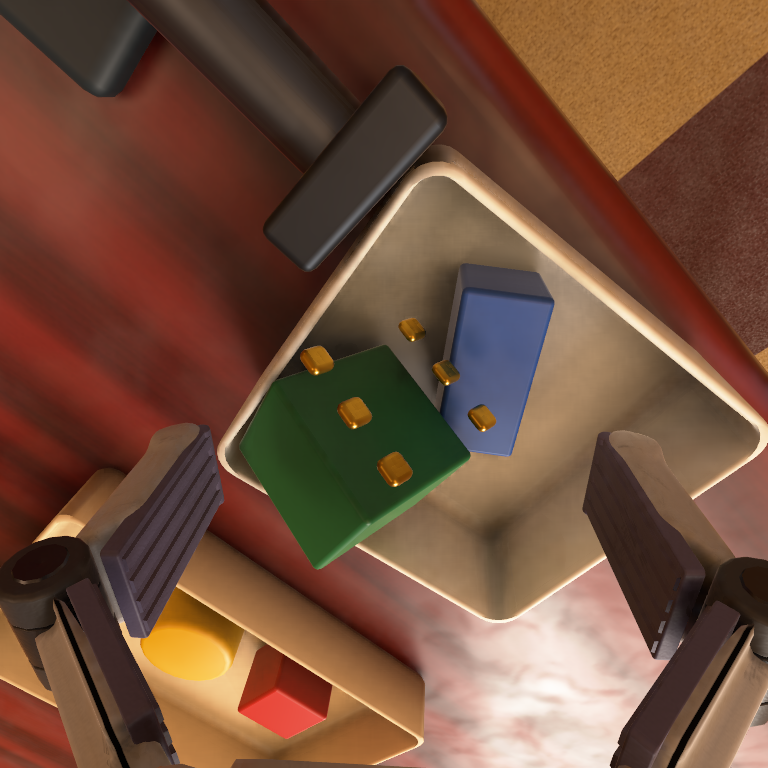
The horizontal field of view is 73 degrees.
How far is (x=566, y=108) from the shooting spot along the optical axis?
79.6 centimetres

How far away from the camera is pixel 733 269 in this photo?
892 millimetres

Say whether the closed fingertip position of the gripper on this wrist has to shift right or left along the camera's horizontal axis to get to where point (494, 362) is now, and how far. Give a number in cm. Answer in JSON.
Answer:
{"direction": "right", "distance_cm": 3.1}

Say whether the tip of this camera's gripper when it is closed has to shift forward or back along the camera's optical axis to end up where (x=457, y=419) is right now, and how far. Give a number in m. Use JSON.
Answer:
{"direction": "forward", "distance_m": 0.041}

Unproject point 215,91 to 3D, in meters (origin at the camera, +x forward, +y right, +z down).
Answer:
(0.162, -0.053, -0.092)

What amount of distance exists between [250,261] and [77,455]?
5.35 inches

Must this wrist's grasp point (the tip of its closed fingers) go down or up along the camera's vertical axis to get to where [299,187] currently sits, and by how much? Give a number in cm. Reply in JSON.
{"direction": "up", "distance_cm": 6.5}

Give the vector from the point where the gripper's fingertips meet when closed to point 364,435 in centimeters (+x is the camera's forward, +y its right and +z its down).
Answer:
(1.8, -1.0, -0.6)

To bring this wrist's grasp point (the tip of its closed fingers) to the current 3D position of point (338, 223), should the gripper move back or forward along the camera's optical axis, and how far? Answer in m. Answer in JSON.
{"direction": "back", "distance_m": 0.018}

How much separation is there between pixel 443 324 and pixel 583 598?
0.17 meters

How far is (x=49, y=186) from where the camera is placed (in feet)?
0.59

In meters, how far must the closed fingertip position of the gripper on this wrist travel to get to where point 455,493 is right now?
0.10

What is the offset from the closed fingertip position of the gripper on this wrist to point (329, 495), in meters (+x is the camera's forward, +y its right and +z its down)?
(0.010, -0.019, 0.010)

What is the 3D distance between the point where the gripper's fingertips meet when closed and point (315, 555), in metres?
0.05

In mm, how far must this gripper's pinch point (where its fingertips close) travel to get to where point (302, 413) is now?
33

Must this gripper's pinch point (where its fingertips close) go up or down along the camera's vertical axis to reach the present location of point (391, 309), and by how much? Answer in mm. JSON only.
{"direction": "up", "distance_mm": 49}

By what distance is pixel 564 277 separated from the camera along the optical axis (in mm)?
177

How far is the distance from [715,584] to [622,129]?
35.23 inches

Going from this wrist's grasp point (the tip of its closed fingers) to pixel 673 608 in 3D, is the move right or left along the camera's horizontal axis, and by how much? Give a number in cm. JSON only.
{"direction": "right", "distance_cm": 4.7}

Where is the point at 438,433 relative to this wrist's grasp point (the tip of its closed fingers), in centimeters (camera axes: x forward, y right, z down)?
(3.3, 1.4, -0.5)
